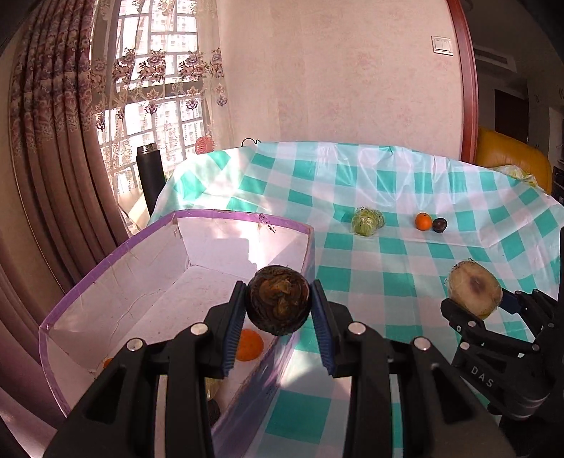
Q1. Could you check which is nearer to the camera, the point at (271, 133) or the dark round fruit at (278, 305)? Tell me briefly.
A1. Pretty sure it's the dark round fruit at (278, 305).

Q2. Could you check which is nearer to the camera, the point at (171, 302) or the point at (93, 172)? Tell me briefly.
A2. Pretty sure it's the point at (171, 302).

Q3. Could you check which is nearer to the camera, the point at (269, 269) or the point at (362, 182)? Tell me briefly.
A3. Pretty sure it's the point at (269, 269).

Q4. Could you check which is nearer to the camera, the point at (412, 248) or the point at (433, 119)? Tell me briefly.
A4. Pretty sure it's the point at (412, 248).

